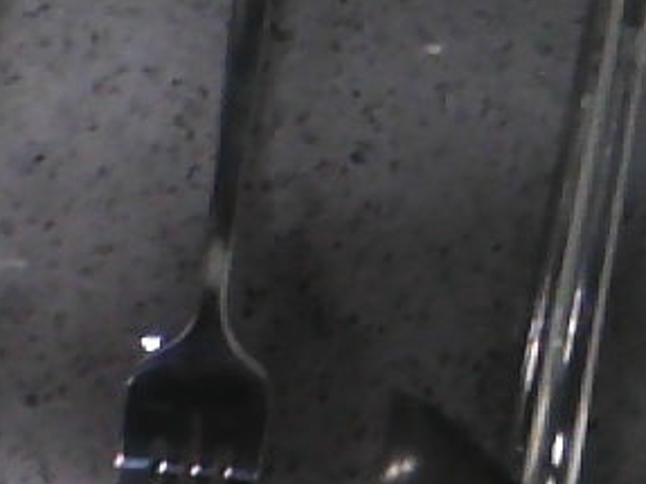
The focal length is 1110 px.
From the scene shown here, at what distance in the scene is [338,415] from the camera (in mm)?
199

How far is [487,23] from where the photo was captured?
0.649 ft

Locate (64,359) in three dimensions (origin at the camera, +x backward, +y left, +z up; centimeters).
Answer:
(-18.9, 4.5, -2.0)

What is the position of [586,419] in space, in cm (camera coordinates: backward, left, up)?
(-20.6, -4.6, -3.1)

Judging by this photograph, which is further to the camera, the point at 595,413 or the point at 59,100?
the point at 595,413

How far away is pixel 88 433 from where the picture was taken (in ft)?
0.628

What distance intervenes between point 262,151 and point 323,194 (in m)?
0.013

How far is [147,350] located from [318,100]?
0.053 meters

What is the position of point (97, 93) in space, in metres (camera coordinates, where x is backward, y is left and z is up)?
(-0.186, 0.038, 0.025)

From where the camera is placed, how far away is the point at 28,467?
190mm

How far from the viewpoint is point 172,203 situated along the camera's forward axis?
0.190 m

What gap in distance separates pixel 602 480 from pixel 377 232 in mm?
60

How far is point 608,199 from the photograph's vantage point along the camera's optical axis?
204mm

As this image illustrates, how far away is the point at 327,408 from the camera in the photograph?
19.9cm

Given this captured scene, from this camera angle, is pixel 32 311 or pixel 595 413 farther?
pixel 595 413

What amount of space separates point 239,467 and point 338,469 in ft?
0.059

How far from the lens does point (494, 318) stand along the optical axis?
203 mm

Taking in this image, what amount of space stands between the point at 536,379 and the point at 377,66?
6.2cm

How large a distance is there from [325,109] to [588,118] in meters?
0.046

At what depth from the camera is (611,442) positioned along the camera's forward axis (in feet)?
0.684
